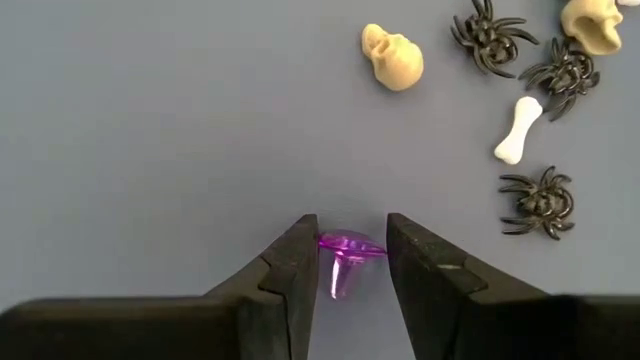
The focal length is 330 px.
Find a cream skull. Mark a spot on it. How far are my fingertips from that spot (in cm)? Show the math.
Where the fingertips would meet: pixel (350, 234), depth ≈ 10.9 cm
Cream skull: pixel (393, 57), depth ≈ 10.3 cm
Forward = object depth - fingertip depth = 10.3 - 10.9 = -0.6 cm
Right of the fingertips ≈ 1.3 cm
Down from the fingertips ≈ -5.7 cm
Total distance = sqrt(forward^2 + right^2 + down^2) = sqrt((-0.6)^2 + 1.3^2 + (-5.7)^2) = 5.9 cm
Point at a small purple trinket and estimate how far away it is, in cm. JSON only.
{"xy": [344, 254], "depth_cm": 10.8}
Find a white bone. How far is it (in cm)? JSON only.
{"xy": [518, 130], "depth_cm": 11.7}
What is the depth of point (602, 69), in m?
0.13
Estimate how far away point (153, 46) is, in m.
0.11
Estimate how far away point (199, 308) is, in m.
0.04
